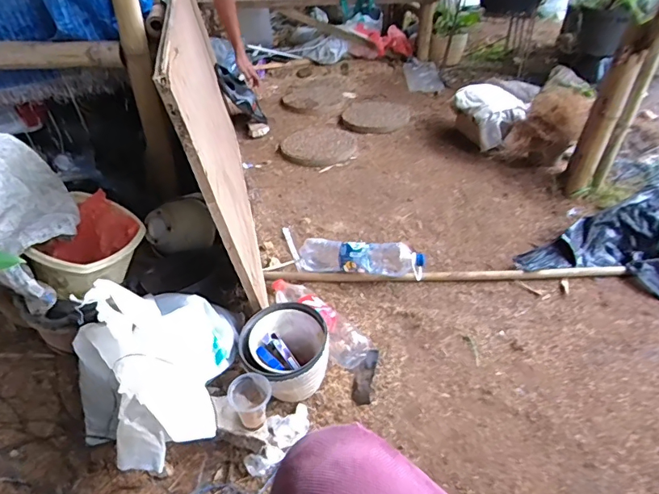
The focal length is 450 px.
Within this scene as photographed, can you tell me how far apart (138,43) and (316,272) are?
2.362 ft

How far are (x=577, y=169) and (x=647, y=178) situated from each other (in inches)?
10.59

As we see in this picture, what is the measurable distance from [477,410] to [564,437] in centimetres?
15.9

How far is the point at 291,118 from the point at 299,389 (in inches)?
60.60

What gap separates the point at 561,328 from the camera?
105.2 cm

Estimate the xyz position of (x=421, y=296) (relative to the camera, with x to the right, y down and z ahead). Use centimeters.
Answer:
(23.9, 12.9, 117.7)

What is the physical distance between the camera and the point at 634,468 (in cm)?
81.7

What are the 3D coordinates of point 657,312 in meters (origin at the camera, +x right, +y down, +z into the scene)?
(0.773, 0.155, 1.070)

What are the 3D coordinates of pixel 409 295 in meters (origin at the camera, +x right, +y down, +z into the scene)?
(0.206, 0.126, 1.176)

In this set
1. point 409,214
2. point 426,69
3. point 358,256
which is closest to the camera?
point 358,256

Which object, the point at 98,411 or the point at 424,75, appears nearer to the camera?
the point at 98,411

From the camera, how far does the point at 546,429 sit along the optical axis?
0.87m

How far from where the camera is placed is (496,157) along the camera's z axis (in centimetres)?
171.2

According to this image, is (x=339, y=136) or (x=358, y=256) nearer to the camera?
(x=358, y=256)

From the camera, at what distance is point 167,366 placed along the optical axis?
727 mm

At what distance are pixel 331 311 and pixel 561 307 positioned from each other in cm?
56.4

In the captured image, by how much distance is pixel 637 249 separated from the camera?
1210mm

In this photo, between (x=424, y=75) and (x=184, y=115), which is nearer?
(x=184, y=115)

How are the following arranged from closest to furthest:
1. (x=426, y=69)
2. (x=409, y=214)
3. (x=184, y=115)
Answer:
(x=184, y=115)
(x=409, y=214)
(x=426, y=69)

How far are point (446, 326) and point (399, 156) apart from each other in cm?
89.3

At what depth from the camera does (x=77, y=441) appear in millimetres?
894

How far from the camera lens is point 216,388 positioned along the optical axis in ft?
3.21

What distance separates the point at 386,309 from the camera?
1.15 meters
